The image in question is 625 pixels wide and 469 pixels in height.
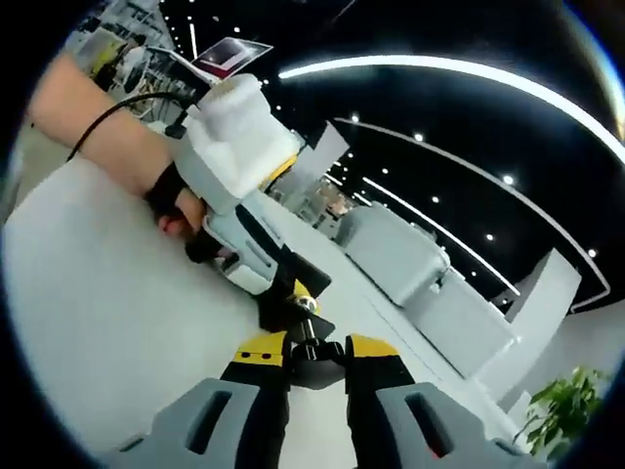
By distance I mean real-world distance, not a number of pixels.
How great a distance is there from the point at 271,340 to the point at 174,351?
0.052m

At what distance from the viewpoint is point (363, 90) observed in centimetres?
290.2

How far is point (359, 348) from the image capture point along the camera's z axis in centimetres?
8.2

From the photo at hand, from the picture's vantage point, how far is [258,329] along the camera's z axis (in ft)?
0.445

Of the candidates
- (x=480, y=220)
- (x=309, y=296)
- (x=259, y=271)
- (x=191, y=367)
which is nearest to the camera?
(x=191, y=367)

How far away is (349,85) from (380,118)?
0.867m

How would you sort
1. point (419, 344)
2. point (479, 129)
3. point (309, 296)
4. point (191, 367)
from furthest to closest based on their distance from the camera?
point (479, 129), point (419, 344), point (309, 296), point (191, 367)

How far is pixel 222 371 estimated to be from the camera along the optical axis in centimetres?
8.2

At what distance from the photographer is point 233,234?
5.13 inches

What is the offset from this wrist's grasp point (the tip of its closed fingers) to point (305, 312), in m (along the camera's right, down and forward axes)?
(-0.023, 0.000, 0.014)

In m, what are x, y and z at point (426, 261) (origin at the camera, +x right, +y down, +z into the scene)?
(0.392, 0.095, 0.694)

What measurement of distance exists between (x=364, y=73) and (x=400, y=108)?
831 mm

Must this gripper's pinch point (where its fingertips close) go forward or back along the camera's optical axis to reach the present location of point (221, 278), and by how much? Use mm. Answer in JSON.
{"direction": "forward", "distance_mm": 24}

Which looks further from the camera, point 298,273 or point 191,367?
point 298,273

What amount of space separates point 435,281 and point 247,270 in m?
0.852

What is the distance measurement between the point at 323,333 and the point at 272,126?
0.146 m

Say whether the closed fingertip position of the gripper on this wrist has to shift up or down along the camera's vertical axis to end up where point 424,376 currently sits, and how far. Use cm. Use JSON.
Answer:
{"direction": "down", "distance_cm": 20.5}

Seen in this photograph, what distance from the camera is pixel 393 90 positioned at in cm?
247.3

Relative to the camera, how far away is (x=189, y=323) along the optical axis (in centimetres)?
9.2

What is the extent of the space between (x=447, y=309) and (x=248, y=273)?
0.711 m

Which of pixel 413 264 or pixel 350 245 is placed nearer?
pixel 413 264

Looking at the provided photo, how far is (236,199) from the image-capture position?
0.116 metres

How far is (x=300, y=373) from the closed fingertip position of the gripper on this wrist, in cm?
4.7

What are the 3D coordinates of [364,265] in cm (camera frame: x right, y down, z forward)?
(18.9, 12.7, 87.1)

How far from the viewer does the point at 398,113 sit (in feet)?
9.458

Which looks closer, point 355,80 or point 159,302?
point 159,302

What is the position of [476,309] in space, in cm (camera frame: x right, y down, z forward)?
(51.9, 24.6, 51.4)
